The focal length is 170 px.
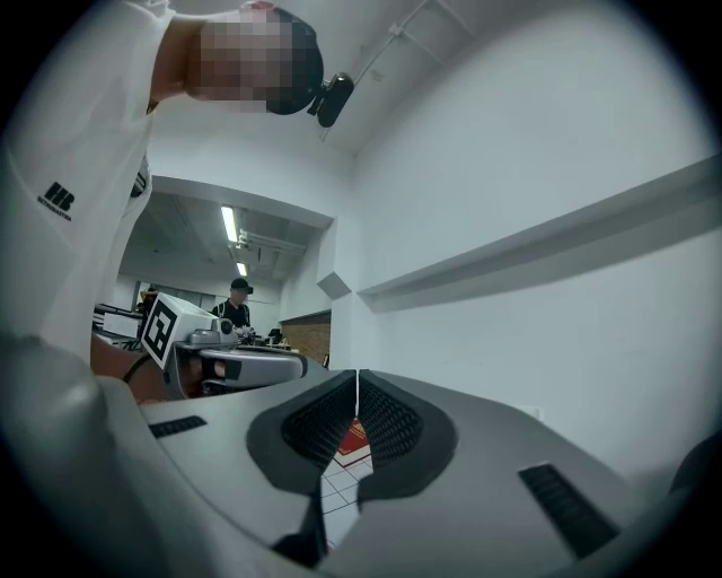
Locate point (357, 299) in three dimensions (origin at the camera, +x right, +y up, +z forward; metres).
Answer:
(-0.034, -0.106, 1.340)

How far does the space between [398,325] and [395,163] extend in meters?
1.214

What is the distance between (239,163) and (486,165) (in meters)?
1.828

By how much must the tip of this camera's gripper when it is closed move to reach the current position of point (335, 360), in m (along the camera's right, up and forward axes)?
(-0.215, -0.590, 1.293)

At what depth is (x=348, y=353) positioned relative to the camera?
124.8 centimetres

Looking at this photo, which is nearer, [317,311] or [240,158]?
[240,158]

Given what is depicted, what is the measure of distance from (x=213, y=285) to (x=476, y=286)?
6608mm

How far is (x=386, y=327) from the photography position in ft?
3.869

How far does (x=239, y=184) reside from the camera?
112.6cm

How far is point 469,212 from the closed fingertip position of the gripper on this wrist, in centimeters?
77.0

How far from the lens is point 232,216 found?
2.468 meters

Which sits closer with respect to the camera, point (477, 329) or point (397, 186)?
point (477, 329)

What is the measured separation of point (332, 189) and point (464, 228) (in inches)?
57.01

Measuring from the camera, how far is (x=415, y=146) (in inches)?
37.96

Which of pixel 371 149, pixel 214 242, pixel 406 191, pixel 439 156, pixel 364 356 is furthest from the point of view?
pixel 214 242

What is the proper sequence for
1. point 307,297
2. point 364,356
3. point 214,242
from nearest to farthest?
point 364,356 → point 307,297 → point 214,242

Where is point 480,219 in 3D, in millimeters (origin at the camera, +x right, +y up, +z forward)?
(466, 262, 568)

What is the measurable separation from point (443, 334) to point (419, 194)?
0.784 m

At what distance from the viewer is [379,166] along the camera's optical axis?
135.2 cm

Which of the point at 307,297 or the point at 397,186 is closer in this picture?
the point at 397,186

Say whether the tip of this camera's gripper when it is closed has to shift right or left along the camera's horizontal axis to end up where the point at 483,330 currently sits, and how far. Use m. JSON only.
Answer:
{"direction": "right", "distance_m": 0.533}

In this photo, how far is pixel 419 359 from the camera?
89.5 cm

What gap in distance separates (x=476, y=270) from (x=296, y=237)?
3.557m

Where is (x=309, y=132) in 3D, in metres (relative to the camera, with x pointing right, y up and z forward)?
(-0.632, 1.880, 1.627)

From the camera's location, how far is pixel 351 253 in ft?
4.644

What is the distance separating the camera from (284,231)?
10.995 feet

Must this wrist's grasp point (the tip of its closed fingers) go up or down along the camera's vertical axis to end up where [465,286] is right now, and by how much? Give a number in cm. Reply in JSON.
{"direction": "up", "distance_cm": 5.4}
